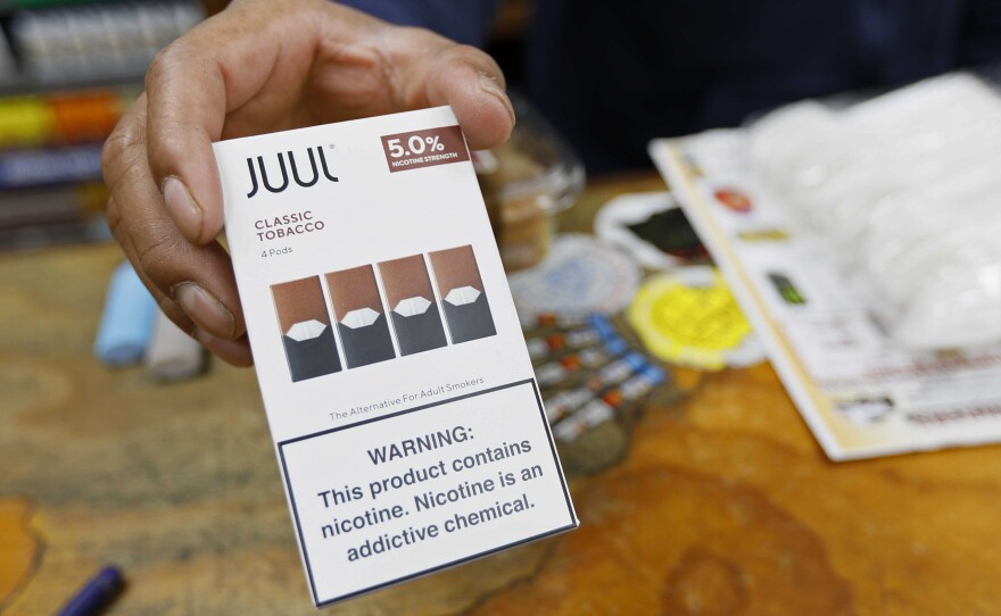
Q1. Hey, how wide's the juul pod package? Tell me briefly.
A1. Something like 67 mm.

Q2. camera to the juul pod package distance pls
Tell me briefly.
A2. Close to 248 mm.

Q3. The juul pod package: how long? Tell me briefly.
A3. Around 116 mm, longest side.

